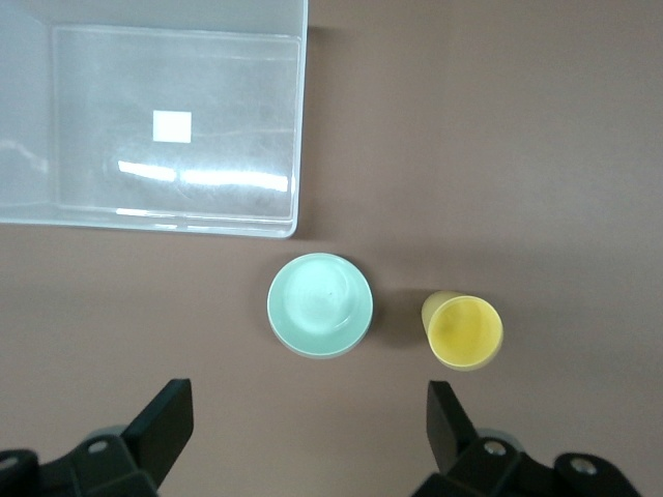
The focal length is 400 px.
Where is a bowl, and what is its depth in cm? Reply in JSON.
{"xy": [320, 303], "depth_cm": 49.5}
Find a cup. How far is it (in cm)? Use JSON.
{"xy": [463, 331], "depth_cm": 48.0}
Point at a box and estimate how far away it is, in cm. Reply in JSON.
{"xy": [239, 114], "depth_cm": 47.3}
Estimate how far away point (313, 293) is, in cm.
49.4
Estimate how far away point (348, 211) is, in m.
0.484
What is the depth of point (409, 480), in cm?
51.6
